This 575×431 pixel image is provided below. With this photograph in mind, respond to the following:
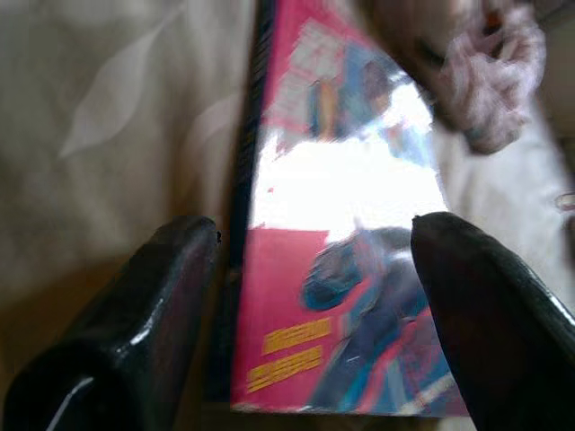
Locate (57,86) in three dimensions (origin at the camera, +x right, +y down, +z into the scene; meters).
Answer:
(-0.056, -0.031, 0.090)

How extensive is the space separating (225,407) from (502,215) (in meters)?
0.36

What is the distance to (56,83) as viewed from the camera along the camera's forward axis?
90 millimetres

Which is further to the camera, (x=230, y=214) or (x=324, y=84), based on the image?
(x=324, y=84)

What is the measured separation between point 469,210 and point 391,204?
0.553 ft

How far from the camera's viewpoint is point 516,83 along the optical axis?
391mm

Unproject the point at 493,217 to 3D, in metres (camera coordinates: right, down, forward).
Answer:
(0.200, 0.005, 0.342)

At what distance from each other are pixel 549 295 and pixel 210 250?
0.07 metres

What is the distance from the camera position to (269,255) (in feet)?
0.36

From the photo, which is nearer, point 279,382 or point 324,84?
point 279,382

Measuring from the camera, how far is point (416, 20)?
0.26 m

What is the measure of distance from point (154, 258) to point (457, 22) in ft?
0.91

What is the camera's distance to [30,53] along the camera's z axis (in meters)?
0.09

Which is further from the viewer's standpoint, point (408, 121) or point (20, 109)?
point (408, 121)

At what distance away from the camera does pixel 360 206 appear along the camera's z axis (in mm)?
149

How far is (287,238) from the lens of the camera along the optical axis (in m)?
0.12

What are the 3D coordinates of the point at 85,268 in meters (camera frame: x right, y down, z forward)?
(-0.048, 0.014, 0.088)

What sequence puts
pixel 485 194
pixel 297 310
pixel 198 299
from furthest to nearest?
1. pixel 485 194
2. pixel 297 310
3. pixel 198 299

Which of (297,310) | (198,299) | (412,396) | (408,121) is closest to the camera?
(198,299)

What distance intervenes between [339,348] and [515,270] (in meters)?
0.07

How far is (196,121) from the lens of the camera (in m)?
0.12

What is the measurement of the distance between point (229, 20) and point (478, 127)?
10.82 inches

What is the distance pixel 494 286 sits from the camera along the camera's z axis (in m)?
0.07
